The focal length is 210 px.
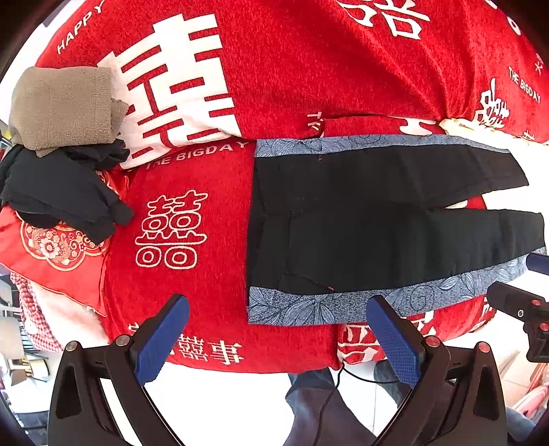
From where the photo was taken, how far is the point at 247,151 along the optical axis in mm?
446

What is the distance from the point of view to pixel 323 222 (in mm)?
352

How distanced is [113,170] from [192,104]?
28.8 centimetres

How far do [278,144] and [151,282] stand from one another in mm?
397

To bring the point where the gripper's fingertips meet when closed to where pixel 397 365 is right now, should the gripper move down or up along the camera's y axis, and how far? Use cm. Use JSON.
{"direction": "down", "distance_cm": 2.6}

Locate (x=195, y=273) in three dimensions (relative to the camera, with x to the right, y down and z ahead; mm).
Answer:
(-147, 73, 364)

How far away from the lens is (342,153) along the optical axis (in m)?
0.404

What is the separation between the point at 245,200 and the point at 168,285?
22.6 cm

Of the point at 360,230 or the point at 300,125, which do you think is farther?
the point at 300,125

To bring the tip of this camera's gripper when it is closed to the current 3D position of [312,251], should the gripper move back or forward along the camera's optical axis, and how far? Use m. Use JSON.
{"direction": "forward", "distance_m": 0.208}

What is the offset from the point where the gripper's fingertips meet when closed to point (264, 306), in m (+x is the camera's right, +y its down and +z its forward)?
(-0.019, 0.082, 0.190)

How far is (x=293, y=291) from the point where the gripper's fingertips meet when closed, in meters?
0.207

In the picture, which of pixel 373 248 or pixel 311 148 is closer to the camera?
pixel 373 248

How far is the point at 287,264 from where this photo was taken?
33.9 centimetres

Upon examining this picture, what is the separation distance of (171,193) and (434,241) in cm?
54.2

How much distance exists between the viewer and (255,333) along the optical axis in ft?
1.083

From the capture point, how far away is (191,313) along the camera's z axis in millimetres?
347

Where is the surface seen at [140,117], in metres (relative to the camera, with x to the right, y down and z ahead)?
(-0.318, -0.272, 0.364)

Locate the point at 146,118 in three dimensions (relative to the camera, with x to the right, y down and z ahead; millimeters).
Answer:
(-301, -267, 369)

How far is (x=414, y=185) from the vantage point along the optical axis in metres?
0.337

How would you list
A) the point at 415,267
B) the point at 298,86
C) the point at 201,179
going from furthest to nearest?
the point at 201,179 → the point at 298,86 → the point at 415,267

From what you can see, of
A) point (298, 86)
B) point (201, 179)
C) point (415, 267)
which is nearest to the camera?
point (415, 267)

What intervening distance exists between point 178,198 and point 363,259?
1.280ft

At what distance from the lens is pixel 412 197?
1.081 feet

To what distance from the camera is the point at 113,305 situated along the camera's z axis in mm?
368

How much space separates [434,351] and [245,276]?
31.6 centimetres

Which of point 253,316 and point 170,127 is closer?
point 253,316
